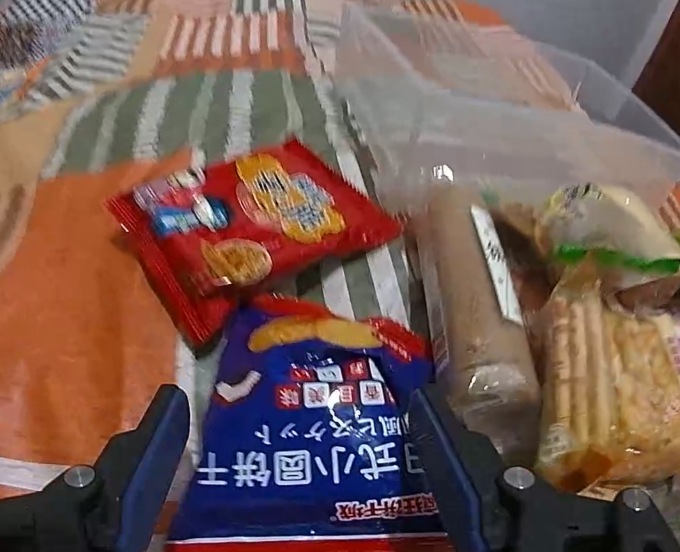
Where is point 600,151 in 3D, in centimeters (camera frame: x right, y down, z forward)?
(16.1, -7.6, 21.9)

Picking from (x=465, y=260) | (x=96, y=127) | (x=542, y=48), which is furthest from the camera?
(x=542, y=48)

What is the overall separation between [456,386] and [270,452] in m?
0.065

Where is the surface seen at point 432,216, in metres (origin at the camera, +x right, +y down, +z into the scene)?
(0.041, -0.026, 0.185)

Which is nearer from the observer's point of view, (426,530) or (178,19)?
(426,530)

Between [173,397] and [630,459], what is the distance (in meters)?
0.160

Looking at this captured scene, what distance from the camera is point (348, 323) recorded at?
0.485 ft

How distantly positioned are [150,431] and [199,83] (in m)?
0.289

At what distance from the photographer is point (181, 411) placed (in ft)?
0.327

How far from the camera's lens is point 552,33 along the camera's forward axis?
63.63 inches

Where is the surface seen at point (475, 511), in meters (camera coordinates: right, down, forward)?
(0.027, 0.044, 0.069)

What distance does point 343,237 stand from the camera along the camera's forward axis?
0.198 meters

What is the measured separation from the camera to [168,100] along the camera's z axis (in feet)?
0.915

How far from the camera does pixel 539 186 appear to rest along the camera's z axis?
0.222 m

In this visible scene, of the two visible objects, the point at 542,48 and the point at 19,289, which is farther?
the point at 542,48

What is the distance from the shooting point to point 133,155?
0.786ft

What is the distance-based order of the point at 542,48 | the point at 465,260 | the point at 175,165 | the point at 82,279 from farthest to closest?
the point at 542,48 → the point at 175,165 → the point at 82,279 → the point at 465,260

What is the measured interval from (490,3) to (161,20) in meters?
1.581

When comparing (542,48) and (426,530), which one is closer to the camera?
(426,530)

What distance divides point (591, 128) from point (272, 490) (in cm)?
23.8

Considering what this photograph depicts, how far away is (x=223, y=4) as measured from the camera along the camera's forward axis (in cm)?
52.2

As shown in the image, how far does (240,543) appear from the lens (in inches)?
4.01

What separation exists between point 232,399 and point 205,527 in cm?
4.2
